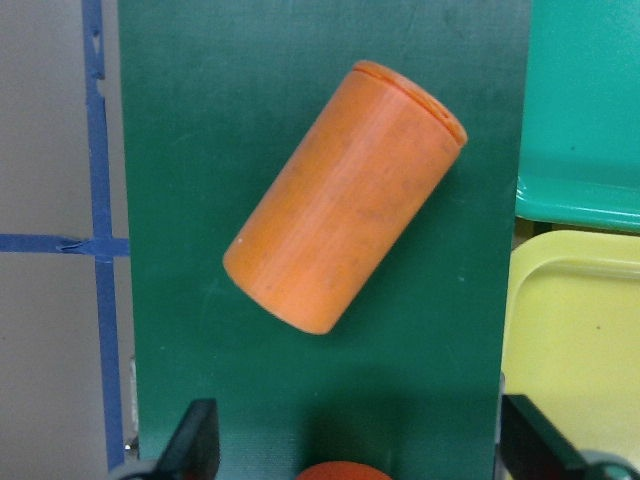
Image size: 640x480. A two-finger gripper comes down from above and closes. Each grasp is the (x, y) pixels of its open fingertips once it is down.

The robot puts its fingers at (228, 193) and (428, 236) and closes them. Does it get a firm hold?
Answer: Yes

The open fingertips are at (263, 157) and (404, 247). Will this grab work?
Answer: Yes

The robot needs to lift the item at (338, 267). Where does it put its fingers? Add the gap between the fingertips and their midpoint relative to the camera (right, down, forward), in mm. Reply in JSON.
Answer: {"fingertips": [[262, 143], [413, 250]], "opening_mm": 66, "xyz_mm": [6, -15, 166]}

